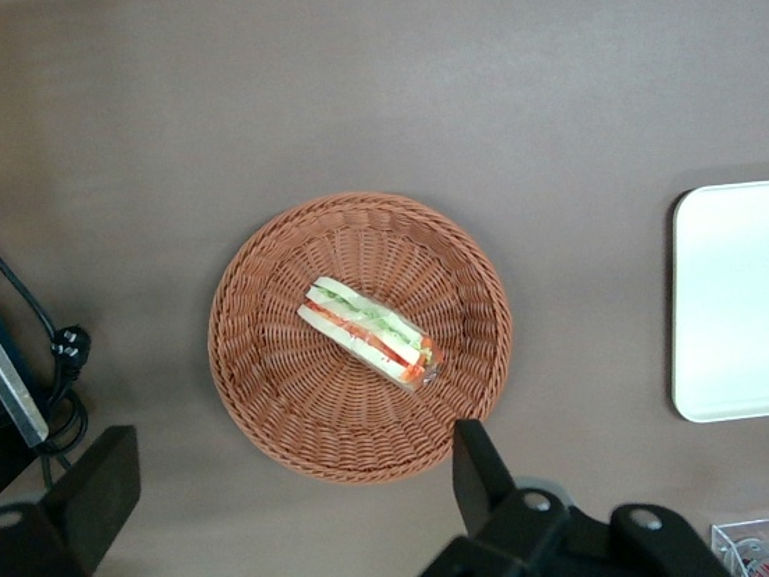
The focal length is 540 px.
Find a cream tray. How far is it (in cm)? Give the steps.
Location: (754, 312)
Edge pixels: (739, 183), (739, 418)
Size in pixels = 418 − 183 = 235 px
True size ≈ 26.8 cm
Depth = focal length × true size / size in pixels = 540 × 26.8 / 235 = 61.6 cm
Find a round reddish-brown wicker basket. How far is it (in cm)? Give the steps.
Location: (265, 382)
Edge pixels: (208, 337), (511, 337)
Size in pixels = 511 − 208 = 303 px
True size ≈ 29.6 cm
Depth = focal length × true size / size in pixels = 540 × 29.6 / 303 = 52.8 cm
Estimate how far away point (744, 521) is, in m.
0.64
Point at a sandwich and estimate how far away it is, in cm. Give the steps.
Location: (371, 332)
Edge pixels: (356, 355), (389, 308)
Size in pixels = √((389 − 356)² + (355 − 308)²) = 57 px
True size ≈ 5.1 cm
Depth = focal length × true size / size in pixels = 540 × 5.1 / 57 = 48.3 cm
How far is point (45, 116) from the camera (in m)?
0.53
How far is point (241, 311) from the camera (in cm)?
53.4
